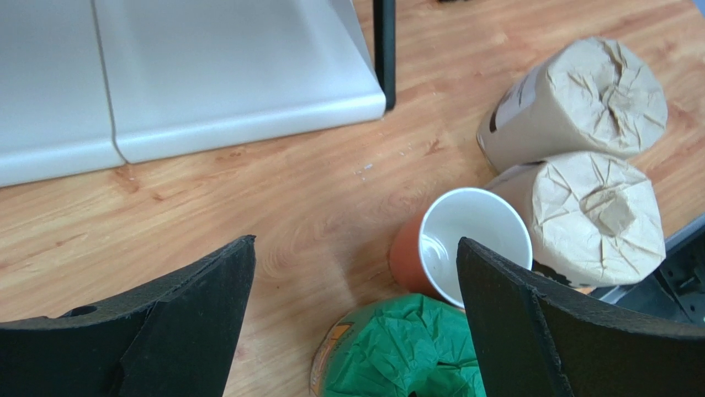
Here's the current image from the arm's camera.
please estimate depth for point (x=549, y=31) It's 17.4 inches away.
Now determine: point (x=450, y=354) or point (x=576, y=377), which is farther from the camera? Point (x=450, y=354) is further away.
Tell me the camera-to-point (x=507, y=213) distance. About 9.8 inches.
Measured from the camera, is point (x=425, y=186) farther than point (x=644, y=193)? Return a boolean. true
